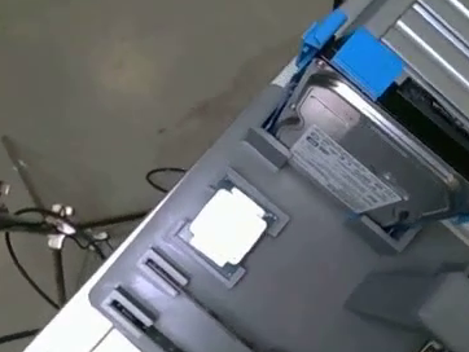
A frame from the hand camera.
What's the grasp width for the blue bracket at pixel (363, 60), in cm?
2.6 cm
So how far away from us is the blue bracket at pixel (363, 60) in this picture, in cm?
21.3 cm
